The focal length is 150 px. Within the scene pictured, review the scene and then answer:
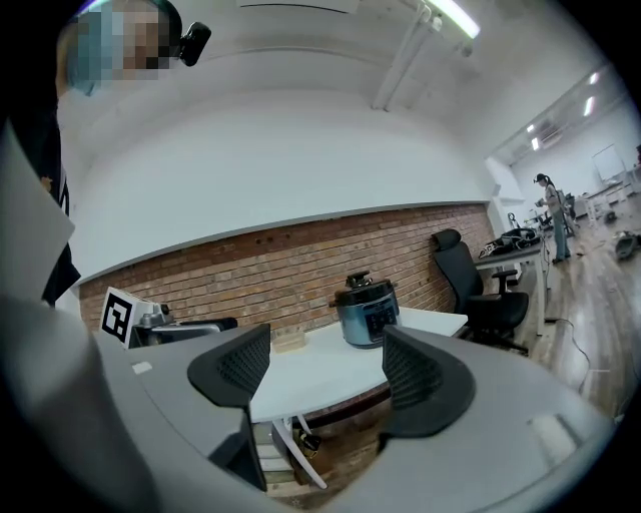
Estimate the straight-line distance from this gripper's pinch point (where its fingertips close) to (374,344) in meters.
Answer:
0.48

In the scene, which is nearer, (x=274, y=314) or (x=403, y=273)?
(x=274, y=314)

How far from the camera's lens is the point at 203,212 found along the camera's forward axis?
2.498 ft

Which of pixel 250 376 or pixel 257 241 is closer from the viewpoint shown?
pixel 250 376

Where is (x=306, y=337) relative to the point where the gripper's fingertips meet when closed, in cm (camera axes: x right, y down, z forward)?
(-7.6, 41.0, 66.9)

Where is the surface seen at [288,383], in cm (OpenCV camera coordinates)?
(-10.4, 41.1, 38.8)

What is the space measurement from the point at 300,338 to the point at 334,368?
28.9cm

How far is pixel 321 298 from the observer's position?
3.047 ft

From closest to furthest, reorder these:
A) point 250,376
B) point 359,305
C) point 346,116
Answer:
1. point 250,376
2. point 359,305
3. point 346,116

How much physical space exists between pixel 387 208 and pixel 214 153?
53.17 inches

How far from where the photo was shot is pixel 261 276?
889 millimetres

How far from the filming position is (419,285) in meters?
1.09

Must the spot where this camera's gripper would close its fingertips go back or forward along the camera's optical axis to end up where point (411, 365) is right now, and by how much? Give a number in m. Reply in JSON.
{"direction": "back", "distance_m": 0.049}

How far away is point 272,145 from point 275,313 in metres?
1.16

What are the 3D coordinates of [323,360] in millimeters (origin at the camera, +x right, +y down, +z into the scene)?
(4, 393, 492)

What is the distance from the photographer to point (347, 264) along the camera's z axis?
1010 millimetres

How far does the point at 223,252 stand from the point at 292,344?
0.69m

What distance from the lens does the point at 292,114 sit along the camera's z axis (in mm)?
1059

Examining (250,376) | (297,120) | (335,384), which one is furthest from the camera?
(297,120)

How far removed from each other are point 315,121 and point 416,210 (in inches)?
47.87

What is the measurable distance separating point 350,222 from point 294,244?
43.0 cm

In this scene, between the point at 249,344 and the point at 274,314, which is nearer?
the point at 249,344

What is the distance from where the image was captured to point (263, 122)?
980 mm

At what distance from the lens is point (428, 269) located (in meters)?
1.14

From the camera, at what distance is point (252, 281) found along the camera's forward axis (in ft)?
2.86

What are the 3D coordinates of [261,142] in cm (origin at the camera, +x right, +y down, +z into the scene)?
(-44.6, -82.7, 93.3)

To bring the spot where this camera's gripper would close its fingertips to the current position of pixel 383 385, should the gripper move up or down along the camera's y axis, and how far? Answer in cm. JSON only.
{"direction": "down", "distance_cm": 27.6}
